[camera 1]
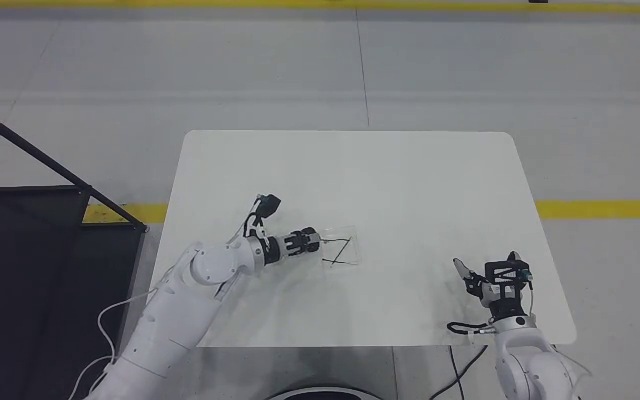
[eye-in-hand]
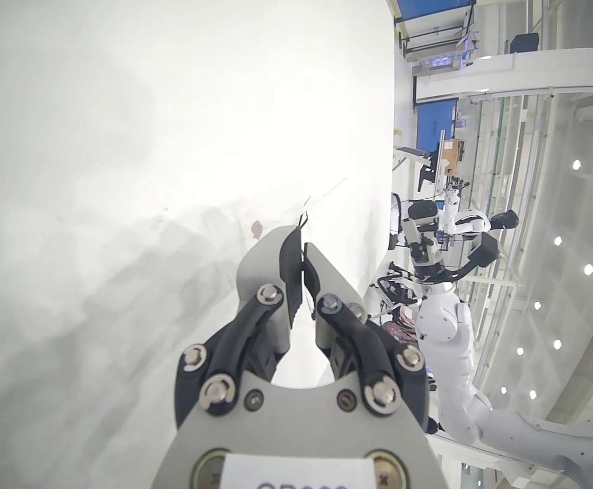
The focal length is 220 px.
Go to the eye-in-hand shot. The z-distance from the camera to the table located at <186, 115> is 10 cm.
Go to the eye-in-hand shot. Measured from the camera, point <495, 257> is 34 cm away.
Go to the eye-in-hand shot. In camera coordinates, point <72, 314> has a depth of 8 cm.
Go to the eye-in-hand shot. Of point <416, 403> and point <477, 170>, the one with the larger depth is point <477, 170>.
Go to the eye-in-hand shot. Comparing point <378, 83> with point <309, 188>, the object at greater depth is point <378, 83>.
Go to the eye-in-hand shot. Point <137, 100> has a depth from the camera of 8 cm.
